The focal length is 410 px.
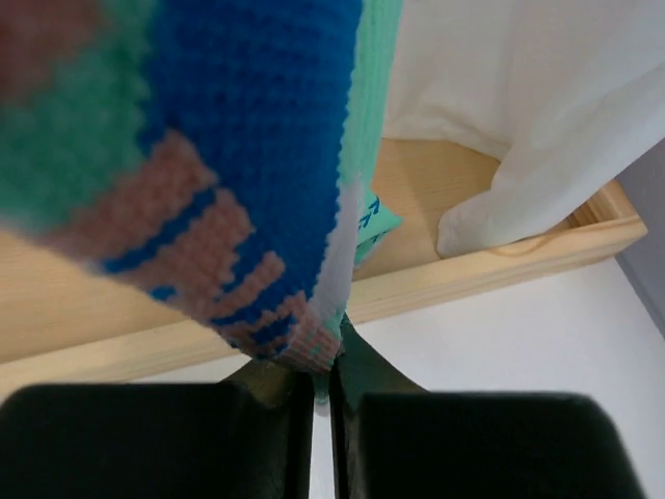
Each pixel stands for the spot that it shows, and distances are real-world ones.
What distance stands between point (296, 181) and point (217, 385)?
0.119 ft

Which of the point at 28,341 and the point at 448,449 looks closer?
the point at 448,449

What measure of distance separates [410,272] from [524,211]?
0.261ft

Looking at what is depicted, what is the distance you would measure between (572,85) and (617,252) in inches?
7.94

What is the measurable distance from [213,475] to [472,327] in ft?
1.000

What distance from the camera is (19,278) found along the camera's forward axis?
0.303m

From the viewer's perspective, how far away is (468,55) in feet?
1.037

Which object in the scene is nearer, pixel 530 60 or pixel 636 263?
pixel 530 60

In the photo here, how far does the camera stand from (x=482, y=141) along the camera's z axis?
362mm

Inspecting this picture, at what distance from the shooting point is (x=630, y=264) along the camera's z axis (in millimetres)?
341

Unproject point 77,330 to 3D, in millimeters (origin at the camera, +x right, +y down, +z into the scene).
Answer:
(-183, 55, 289)

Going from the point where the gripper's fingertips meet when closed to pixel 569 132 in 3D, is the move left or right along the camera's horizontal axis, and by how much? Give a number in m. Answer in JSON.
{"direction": "right", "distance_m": 0.117}

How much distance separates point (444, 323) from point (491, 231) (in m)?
0.080

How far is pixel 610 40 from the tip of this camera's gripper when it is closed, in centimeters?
15.5

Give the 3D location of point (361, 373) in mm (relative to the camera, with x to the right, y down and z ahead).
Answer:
(6, 25, 84)

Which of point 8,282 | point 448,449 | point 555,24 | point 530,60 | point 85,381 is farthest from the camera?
point 8,282

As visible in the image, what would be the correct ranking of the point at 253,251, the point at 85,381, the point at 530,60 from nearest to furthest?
the point at 253,251 → the point at 85,381 → the point at 530,60

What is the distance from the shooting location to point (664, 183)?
31.7cm

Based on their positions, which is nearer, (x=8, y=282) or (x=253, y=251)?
(x=253, y=251)

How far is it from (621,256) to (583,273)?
43 mm

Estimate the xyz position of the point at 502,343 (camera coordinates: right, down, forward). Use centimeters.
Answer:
(12.8, 6.8, 30.5)

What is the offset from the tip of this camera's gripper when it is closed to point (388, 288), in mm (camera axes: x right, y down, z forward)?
(40, 3, 118)

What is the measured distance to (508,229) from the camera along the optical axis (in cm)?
26.8

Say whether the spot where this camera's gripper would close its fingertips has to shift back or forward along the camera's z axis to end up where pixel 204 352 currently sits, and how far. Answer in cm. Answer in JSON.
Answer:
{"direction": "forward", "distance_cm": 11.8}

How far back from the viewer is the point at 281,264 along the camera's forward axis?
0.066 meters

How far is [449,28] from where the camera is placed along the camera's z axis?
0.299 m

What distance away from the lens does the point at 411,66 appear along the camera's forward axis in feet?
1.078
